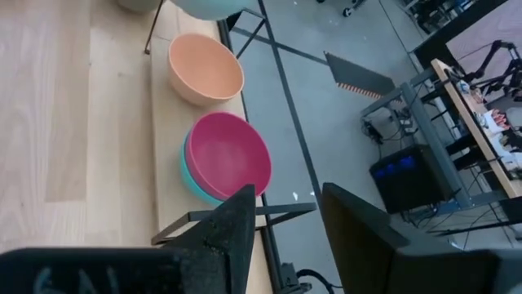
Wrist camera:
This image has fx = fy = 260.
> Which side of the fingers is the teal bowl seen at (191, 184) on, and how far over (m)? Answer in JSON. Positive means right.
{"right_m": -0.115}
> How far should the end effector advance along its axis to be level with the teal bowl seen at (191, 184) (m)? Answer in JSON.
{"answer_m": 0.248}
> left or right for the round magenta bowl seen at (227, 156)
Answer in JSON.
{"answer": "left"}
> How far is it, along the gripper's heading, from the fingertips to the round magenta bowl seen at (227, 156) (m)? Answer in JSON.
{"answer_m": 0.327}
